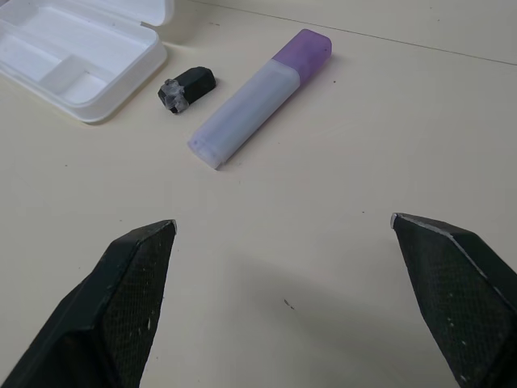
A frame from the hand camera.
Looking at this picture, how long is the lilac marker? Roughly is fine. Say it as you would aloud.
Eleven centimetres.
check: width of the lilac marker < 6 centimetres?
Yep.
